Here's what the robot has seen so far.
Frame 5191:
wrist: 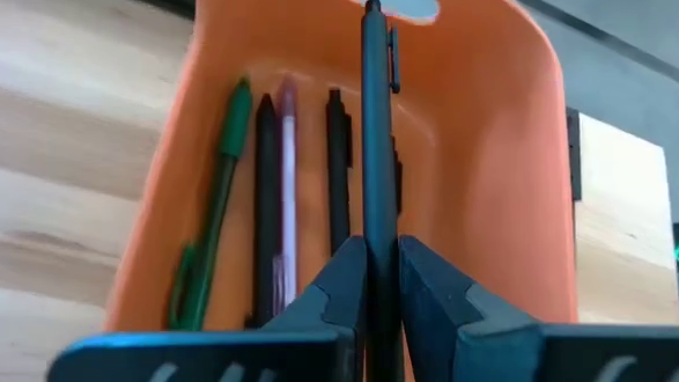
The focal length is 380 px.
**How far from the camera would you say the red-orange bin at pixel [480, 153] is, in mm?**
approximately 188mm

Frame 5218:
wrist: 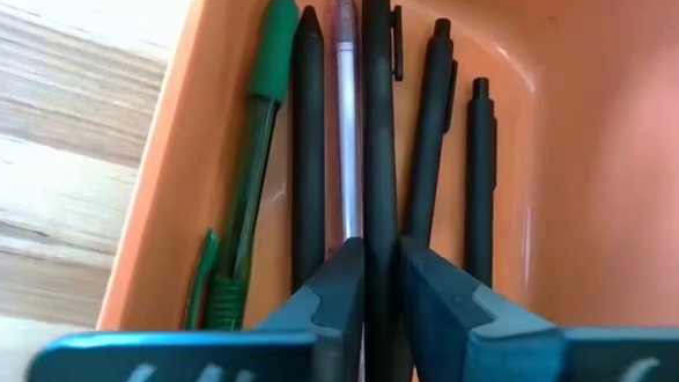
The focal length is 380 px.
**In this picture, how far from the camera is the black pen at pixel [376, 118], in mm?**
approximately 110mm

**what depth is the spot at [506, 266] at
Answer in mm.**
approximately 139mm

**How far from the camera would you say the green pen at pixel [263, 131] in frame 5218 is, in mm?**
approximately 110mm

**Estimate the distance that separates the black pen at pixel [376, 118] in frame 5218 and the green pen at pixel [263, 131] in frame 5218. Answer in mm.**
approximately 33mm

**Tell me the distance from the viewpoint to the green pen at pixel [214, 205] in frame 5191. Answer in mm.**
approximately 166mm

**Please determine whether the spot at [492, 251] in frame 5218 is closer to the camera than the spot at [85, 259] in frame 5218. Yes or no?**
no

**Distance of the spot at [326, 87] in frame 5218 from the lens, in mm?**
approximately 127mm

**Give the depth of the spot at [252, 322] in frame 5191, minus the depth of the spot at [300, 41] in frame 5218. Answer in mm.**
47mm

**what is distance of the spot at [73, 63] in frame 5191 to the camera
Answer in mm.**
approximately 175mm

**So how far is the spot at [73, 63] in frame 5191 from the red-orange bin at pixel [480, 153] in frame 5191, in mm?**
approximately 199mm

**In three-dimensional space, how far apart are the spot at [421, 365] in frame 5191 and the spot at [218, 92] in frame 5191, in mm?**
approximately 140mm

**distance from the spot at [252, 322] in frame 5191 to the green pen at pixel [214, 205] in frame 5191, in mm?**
approximately 54mm

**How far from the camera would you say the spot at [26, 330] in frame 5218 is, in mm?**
approximately 98mm

